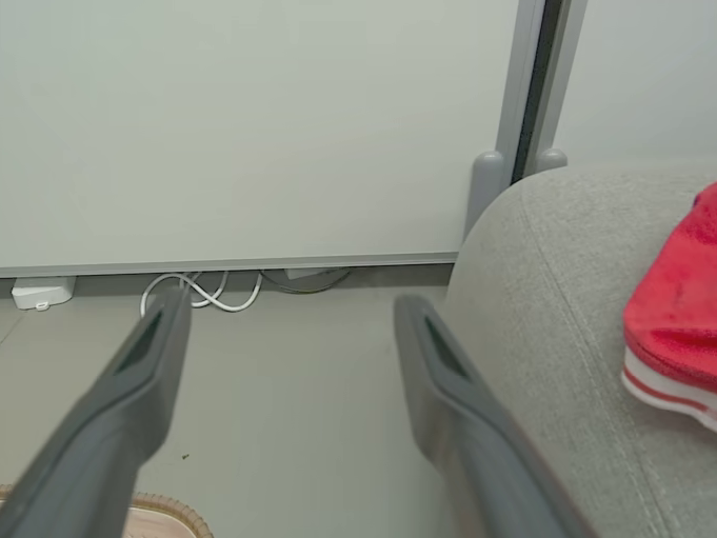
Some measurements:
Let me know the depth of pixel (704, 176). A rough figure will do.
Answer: Approximately 16 inches.
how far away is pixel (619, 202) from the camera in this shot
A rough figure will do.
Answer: Approximately 15 inches.
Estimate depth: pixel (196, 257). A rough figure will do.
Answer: Approximately 31 inches.
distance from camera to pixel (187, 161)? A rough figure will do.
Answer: Approximately 27 inches.
